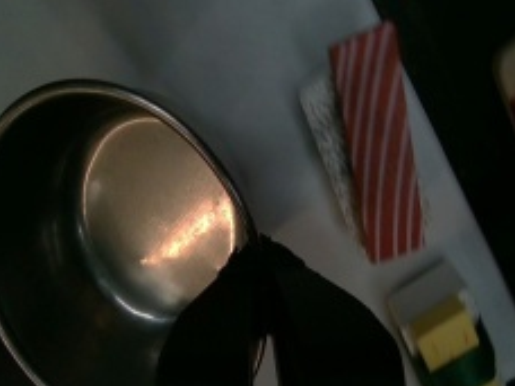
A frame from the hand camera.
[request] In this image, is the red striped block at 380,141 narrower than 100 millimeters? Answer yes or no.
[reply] yes
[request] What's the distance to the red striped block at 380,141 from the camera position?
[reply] ~153 millimeters
